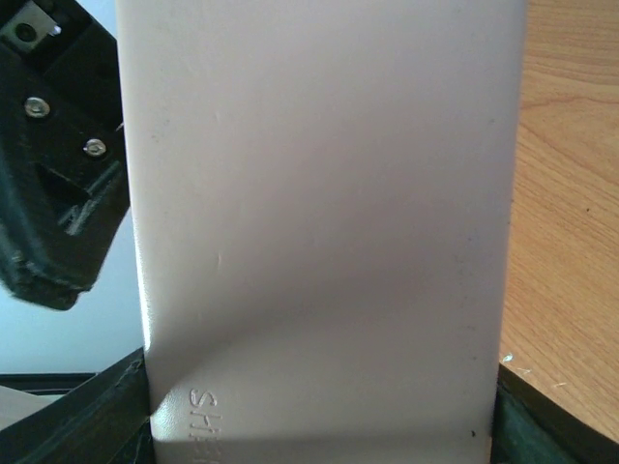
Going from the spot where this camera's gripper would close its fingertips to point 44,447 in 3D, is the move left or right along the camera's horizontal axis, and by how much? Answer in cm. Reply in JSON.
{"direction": "left", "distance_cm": 4.0}

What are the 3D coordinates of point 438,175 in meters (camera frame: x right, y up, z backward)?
(0.022, 0.009, -0.064)

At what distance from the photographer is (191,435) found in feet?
0.241

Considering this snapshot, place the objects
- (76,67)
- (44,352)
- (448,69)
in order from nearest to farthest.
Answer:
(448,69) < (76,67) < (44,352)

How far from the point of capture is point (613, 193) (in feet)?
0.697

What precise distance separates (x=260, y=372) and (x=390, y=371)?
0.079 ft

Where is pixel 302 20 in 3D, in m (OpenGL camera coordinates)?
(-0.001, 0.034, -0.061)

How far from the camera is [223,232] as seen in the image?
0.067 metres

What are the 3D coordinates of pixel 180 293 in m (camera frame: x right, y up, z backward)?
(-0.024, -0.012, -0.069)

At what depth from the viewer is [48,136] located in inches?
4.75

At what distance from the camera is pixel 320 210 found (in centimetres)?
6.5

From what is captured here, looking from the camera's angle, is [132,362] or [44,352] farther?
[44,352]

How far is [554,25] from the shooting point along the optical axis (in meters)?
0.260

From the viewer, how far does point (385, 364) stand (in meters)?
0.069

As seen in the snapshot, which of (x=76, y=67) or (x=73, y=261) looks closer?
(x=73, y=261)

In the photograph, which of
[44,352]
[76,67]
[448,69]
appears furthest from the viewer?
[44,352]

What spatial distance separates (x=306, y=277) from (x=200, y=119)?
0.107 ft

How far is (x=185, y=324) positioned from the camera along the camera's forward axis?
7.0 centimetres

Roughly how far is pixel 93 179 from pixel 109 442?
0.091m

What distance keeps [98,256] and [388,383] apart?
0.084 meters

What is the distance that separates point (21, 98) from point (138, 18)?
0.077m

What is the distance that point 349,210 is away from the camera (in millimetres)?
65

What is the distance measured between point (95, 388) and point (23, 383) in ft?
2.895

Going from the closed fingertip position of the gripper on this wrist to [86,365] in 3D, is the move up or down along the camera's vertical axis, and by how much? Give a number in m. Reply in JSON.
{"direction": "down", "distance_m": 0.251}

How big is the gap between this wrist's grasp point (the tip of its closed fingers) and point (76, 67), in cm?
13.0

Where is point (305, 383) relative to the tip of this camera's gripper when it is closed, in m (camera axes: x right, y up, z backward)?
(-0.002, 0.004, 0.025)

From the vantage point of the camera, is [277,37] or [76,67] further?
[76,67]
